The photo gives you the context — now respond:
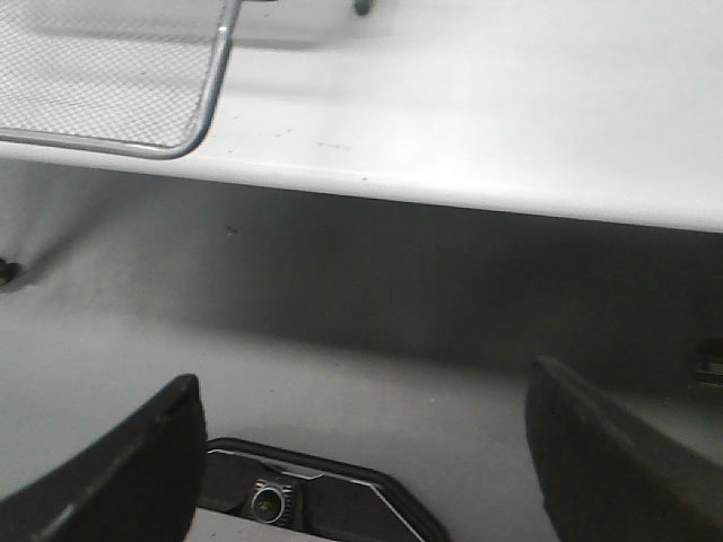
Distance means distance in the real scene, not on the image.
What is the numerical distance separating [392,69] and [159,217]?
973mm

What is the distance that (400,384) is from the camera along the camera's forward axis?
3.412 feet

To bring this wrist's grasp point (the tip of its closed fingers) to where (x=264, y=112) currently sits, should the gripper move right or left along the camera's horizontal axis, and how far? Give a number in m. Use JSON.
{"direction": "left", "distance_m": 0.063}

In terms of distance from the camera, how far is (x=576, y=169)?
316 millimetres

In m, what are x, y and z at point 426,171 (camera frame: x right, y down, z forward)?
(0.041, -0.052, 0.332)

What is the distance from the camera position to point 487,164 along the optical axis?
326mm

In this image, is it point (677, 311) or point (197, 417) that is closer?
point (197, 417)

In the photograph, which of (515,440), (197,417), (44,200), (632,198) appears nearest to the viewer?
(197,417)

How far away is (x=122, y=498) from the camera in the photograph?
78 millimetres

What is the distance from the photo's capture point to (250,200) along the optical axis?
1.18 meters

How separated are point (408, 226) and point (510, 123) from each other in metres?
0.78

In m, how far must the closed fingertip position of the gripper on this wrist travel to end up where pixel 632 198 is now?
0.25

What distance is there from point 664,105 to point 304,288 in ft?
2.83

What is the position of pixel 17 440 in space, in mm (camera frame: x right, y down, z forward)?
(-692, 372, 1139)

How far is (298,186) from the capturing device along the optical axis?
1.149 ft

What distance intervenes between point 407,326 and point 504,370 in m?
0.19

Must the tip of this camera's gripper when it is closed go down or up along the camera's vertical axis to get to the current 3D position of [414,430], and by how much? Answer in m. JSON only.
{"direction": "down", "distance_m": 0.283}

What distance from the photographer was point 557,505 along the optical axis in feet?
0.33

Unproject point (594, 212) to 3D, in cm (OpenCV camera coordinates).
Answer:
(13.3, -2.5, 31.4)

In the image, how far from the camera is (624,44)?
32.8 cm

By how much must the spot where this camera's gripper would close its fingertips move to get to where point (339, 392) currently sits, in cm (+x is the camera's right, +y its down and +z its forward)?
(-3.8, 22.3, 93.8)

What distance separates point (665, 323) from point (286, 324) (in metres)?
0.69

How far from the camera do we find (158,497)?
0.09 metres

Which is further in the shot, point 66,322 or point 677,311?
point 66,322

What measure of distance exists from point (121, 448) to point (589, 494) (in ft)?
0.24

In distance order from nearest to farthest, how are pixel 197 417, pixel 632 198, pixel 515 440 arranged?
pixel 197 417, pixel 632 198, pixel 515 440

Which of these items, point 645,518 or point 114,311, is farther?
point 114,311
